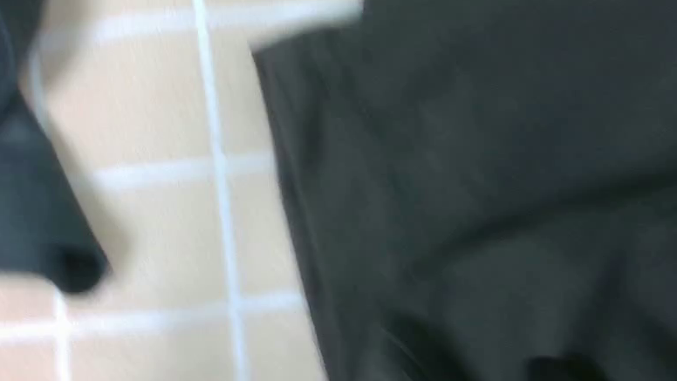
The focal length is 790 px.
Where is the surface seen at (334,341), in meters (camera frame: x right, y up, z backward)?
(-0.001, -0.038, -0.198)

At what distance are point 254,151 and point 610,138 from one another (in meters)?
0.088

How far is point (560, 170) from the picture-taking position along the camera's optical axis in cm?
18.9

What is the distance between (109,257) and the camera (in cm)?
20.2

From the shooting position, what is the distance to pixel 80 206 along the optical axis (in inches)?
7.94

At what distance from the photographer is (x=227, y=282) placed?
0.663ft

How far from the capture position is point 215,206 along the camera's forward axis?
20.1 centimetres

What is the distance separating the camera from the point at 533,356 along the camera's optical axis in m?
0.191

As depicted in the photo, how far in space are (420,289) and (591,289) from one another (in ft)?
0.134

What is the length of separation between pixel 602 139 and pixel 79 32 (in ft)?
0.430

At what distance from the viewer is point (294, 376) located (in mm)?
205

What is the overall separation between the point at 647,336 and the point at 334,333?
76 mm

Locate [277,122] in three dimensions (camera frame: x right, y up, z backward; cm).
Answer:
(-1.5, 1.7, -19.8)

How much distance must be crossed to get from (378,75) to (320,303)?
0.194 feet

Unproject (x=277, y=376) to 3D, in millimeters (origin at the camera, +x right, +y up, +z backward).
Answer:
(-16, -49, -204)

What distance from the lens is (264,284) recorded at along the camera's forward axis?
20.3cm

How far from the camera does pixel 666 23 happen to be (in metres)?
0.190

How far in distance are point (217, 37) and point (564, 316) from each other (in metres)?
0.110
